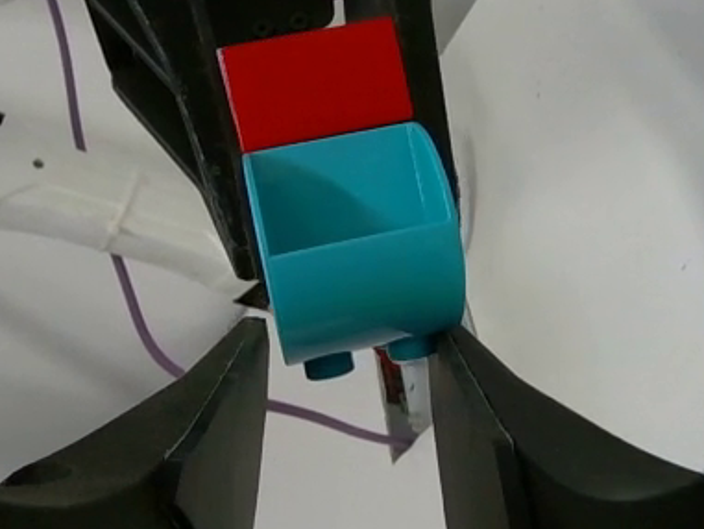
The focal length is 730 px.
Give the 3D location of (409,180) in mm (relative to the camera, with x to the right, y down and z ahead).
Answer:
(10, -15, 125)

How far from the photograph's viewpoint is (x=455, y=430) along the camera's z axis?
0.367 feet

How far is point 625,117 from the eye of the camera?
451mm

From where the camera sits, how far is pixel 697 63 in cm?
40.6

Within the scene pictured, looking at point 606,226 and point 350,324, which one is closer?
point 350,324

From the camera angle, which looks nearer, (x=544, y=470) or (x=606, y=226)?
(x=544, y=470)

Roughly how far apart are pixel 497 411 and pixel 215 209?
0.224 feet

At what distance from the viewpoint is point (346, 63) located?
0.422 ft

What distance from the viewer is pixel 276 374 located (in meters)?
0.899

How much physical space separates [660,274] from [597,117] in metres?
0.130

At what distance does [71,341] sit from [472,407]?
1.107m

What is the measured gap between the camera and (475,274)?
56.4cm

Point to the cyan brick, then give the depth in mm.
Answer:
(352, 248), 115 mm

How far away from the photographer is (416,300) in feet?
0.390

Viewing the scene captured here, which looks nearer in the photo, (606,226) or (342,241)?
(342,241)

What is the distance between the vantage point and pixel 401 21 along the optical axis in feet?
0.443

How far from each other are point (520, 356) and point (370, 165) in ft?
1.275

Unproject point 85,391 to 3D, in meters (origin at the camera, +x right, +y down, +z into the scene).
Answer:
(-0.433, 0.205, 1.196)
